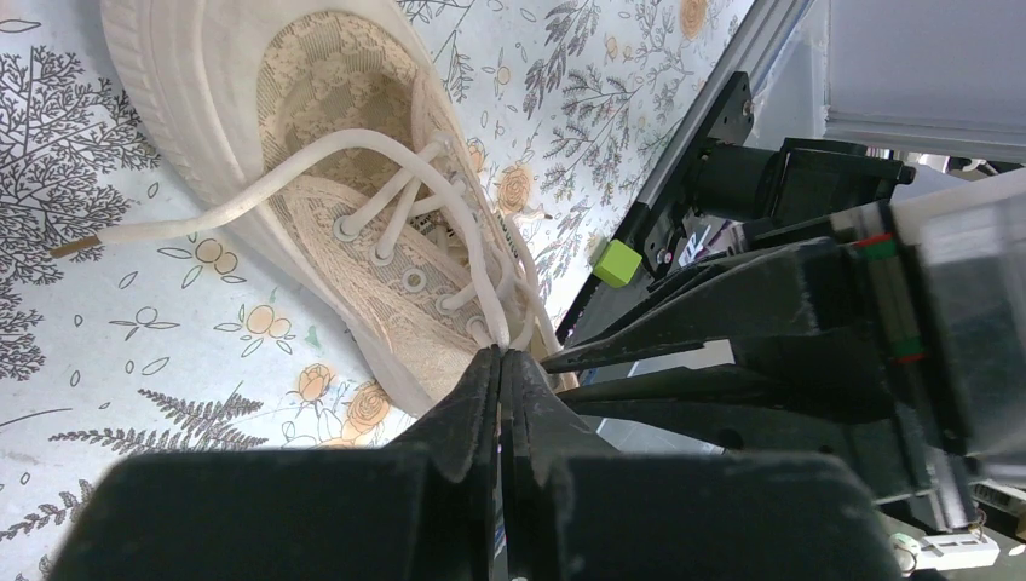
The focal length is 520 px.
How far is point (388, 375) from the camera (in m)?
0.257
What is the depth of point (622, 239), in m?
0.415
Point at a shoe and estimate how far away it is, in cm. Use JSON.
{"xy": [289, 99], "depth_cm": 16.1}
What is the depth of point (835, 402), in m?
0.138
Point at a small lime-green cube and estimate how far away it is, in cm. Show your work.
Position in the image: (617, 263)
Endpoints: (607, 282), (628, 246)
Size in the image = √((628 − 607)² + (282 − 246)²) = 42 px
True size ≈ 3.1 cm
Depth = focal length × true size / size in the image = 520 × 3.1 / 42 = 38.4 cm
